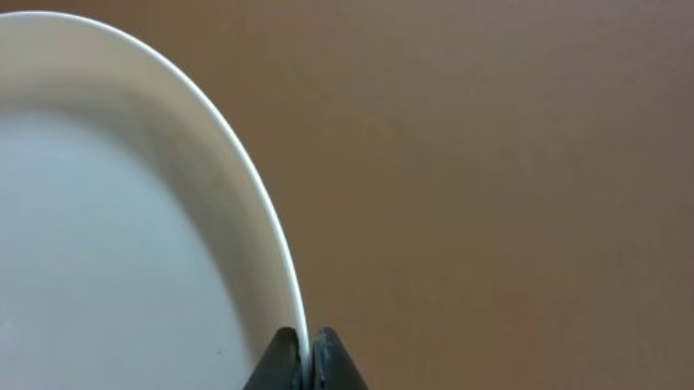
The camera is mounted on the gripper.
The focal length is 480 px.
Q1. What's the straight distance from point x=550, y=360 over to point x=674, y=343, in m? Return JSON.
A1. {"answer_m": 0.085}

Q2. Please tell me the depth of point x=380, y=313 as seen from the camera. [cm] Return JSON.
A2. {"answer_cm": 40.0}

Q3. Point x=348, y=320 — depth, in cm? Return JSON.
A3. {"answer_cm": 40.3}

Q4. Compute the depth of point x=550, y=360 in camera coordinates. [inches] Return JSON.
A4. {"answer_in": 14.9}

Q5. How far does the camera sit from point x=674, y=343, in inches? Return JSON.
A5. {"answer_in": 14.5}

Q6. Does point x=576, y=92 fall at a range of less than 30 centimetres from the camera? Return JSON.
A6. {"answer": false}

